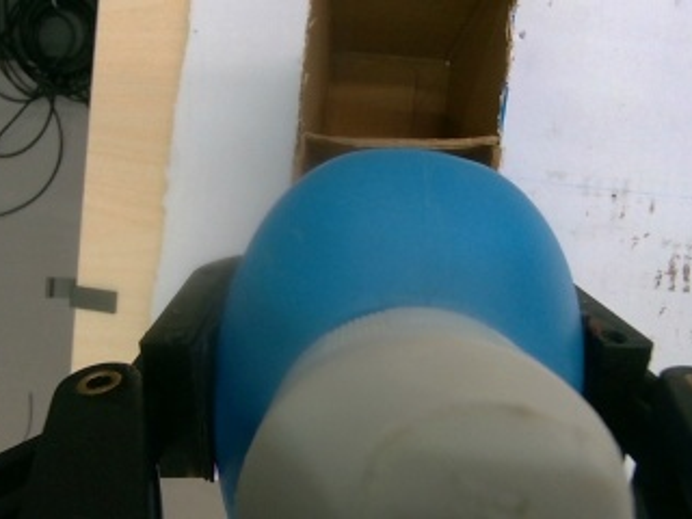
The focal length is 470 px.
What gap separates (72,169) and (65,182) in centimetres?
3.5

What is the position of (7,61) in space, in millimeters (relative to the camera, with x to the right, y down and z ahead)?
(-771, -451, 1026)

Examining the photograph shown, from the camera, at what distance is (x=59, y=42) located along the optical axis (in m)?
1.010

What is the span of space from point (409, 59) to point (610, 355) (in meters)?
0.354

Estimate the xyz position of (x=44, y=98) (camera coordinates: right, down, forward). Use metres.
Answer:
(-0.697, -0.372, 1.045)

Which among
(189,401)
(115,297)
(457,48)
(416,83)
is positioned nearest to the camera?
(189,401)

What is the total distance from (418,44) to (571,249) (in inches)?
8.17

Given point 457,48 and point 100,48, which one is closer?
point 457,48

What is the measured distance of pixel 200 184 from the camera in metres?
0.400

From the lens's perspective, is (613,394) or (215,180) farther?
(215,180)

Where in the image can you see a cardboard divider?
(401, 139)

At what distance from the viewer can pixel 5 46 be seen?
3.327 ft

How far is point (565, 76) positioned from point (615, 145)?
0.069 m

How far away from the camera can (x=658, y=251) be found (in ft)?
1.297

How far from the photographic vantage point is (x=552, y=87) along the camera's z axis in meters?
0.387

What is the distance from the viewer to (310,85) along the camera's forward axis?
0.251 meters

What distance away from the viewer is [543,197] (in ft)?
1.291

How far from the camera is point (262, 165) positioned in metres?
0.397
